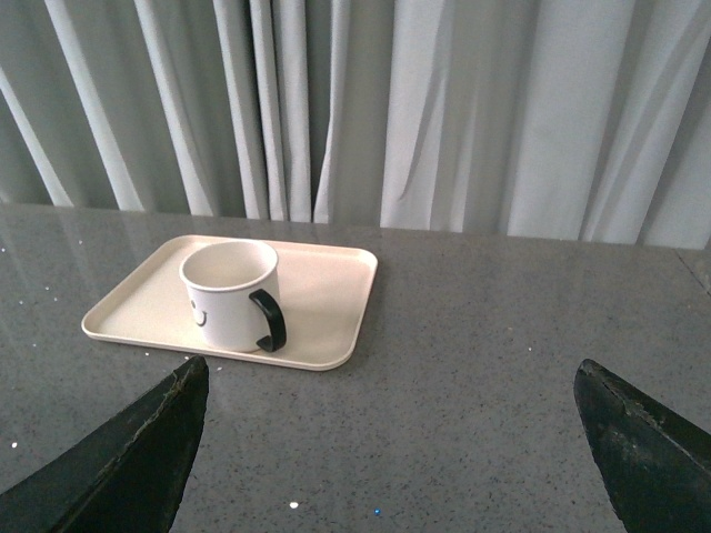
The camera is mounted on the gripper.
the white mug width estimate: 83mm
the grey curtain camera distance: 527mm
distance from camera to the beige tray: 542mm
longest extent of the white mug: 116mm
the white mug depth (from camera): 490mm
